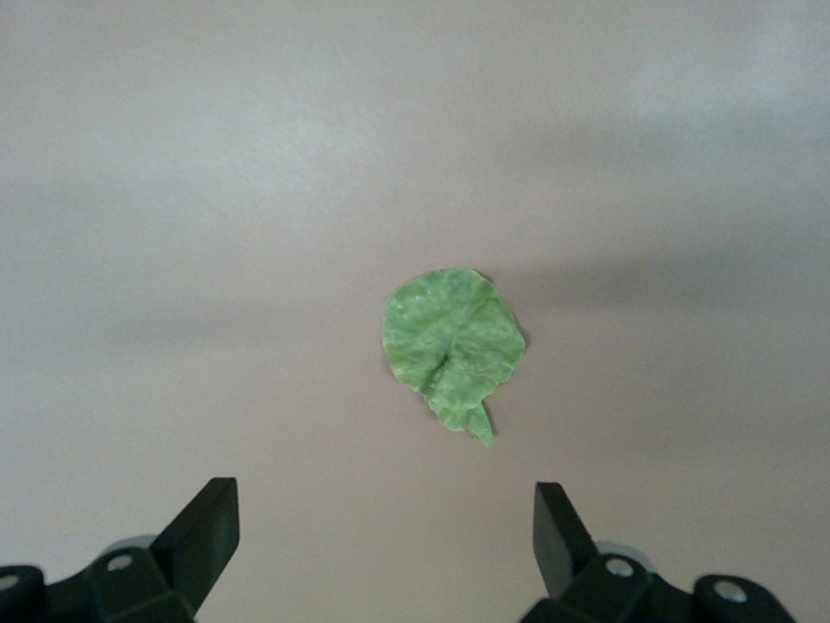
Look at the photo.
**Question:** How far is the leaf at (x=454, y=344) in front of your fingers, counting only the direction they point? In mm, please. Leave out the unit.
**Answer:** 231

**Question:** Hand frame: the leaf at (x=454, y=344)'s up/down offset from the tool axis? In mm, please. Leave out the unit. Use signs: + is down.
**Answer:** -21

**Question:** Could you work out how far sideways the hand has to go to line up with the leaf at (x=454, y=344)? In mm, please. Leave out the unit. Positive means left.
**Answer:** -38

